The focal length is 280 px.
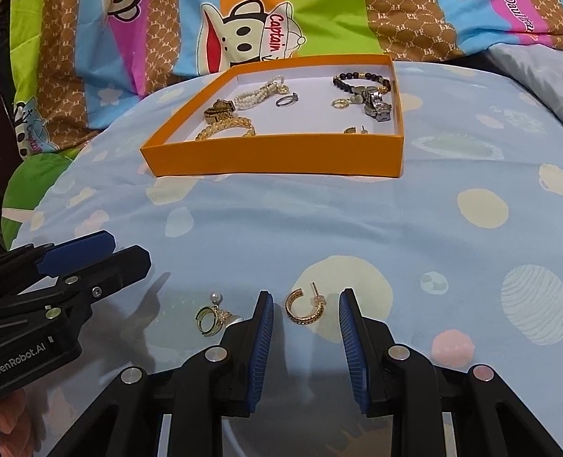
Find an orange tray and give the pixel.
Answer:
(272,158)

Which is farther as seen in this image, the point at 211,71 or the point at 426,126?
the point at 211,71

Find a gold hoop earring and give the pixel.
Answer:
(304, 307)

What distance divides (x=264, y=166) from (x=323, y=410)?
0.157m

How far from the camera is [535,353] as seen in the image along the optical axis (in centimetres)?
7.9

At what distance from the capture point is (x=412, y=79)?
0.920ft

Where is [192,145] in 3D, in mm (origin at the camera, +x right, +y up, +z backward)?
(-67, 62, -199)

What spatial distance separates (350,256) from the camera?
0.141 metres

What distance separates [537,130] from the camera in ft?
0.589

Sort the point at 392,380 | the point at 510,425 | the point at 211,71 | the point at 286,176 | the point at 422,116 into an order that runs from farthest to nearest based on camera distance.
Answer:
1. the point at 211,71
2. the point at 422,116
3. the point at 286,176
4. the point at 392,380
5. the point at 510,425

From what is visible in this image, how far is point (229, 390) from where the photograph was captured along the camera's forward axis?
0.220ft

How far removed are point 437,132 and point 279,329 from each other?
0.195 metres

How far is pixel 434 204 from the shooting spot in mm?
151

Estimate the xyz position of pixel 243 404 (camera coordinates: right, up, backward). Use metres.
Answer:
(-0.011, -0.046, -0.064)

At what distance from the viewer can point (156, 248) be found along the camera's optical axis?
0.585 ft

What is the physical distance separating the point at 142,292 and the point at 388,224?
0.495 ft

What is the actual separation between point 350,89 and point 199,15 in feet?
1.369

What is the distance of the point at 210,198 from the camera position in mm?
196
